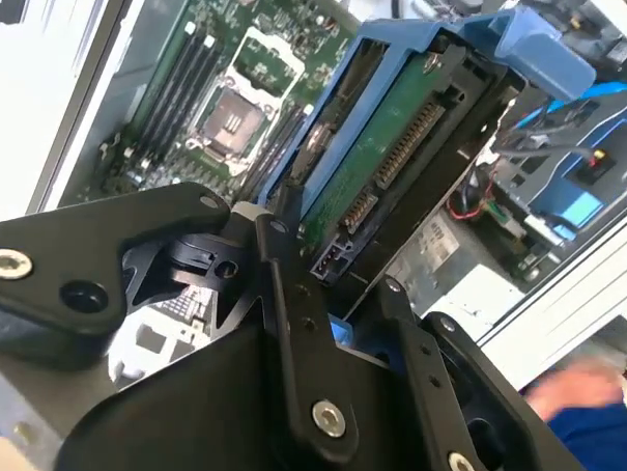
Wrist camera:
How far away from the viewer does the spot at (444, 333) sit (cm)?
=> 11.4
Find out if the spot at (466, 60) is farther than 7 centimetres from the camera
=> Yes
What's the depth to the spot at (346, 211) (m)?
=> 0.120
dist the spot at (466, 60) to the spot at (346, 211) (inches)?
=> 1.9
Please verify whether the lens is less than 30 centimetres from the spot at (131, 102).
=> No
